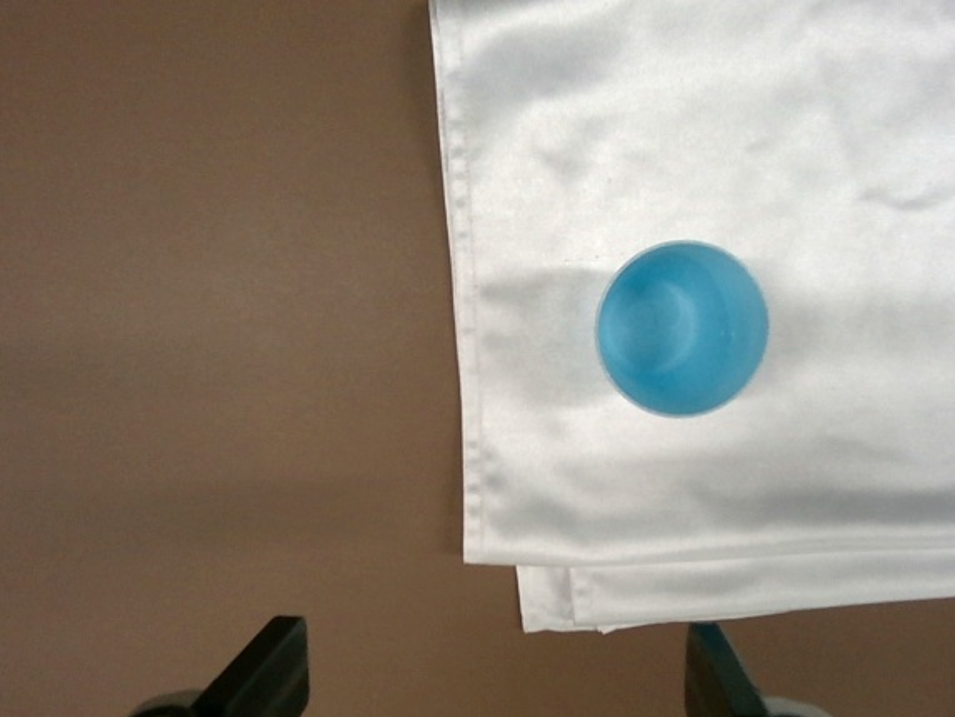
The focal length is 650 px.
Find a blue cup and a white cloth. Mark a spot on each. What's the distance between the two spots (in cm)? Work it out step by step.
Blue cup: at (684, 312), depth ≈ 35.7 cm
White cloth: at (864, 149), depth ≈ 34.6 cm
Difference in the image plane ≈ 12.9 cm
Depth difference = 35.7 - 34.6 = 1.1 cm
Distance = √(difference in the image plane² + depth difference²) = √(12.9² + 1.1²) = 12.9 cm
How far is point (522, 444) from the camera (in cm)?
36.5
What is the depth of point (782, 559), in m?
0.371
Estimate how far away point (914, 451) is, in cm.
36.6
